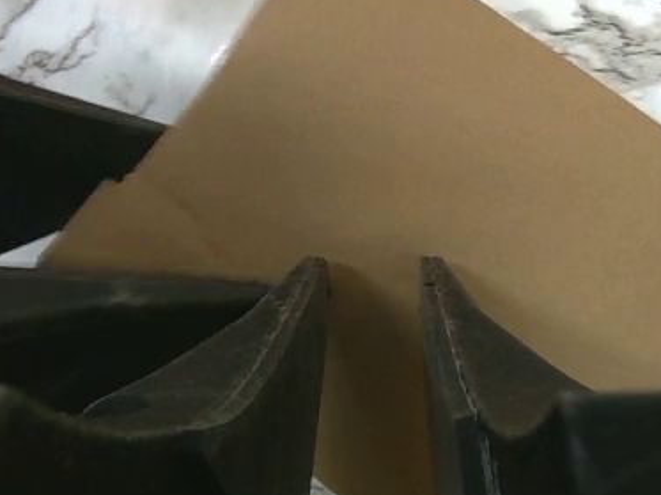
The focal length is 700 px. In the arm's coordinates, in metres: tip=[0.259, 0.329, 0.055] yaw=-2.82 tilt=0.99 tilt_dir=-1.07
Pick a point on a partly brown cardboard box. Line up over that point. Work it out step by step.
Partly brown cardboard box: at (381, 126)
Going straight down, the gripper lands at: (376, 276)
Error right in the picture ≈ 0.001 m
Error up in the picture ≈ 0.032 m
Picture right, in the arm's axes = (cos(yaw), sin(yaw)) = (cos(-2.82), sin(-2.82)) = (-0.949, -0.316)
Picture up, in the arm's axes = (-sin(yaw), cos(yaw)) = (0.316, -0.949)
Move = error right * picture right + error up * picture up = 0.001 * (-0.949, -0.316) + 0.032 * (0.316, -0.949) = (0.009, -0.031) m
New position = tip + move = (0.259, 0.329) + (0.009, -0.031) = (0.268, 0.298) m
Length of the move = sqrt(0.009^2 + (-0.031)^2) = 0.032 m
Lined up to begin with (within 0.02 m)? 0.032 >= 0.02, so no
